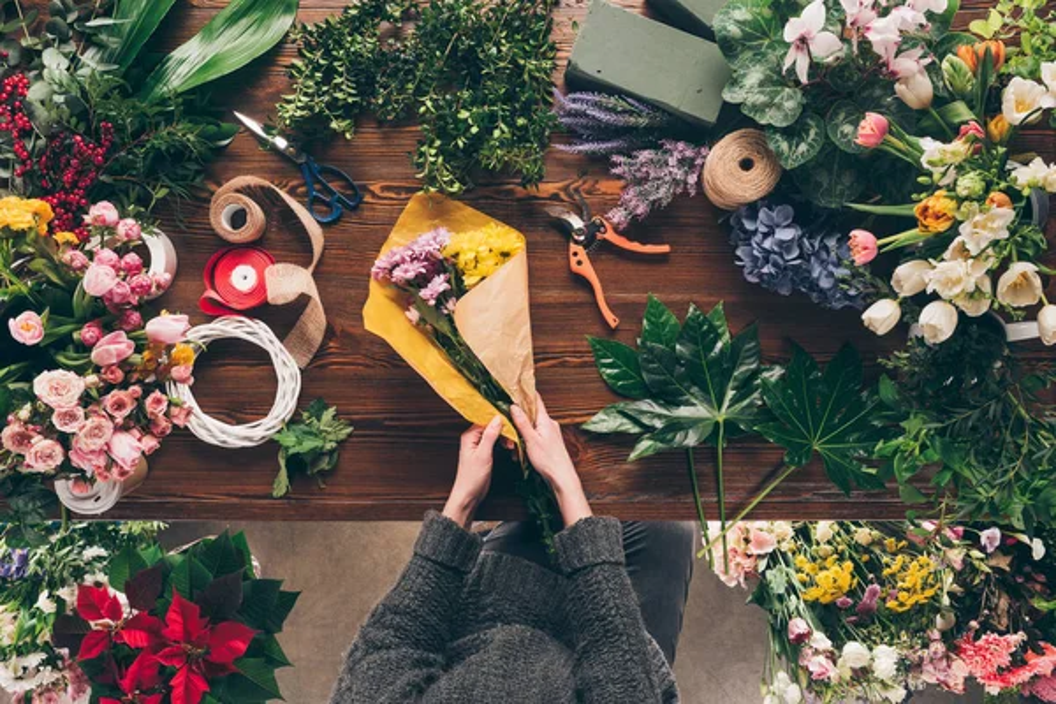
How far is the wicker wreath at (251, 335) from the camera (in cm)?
145.9
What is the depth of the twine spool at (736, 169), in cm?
139.8
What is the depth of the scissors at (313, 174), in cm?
152.0
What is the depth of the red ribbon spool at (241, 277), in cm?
150.7
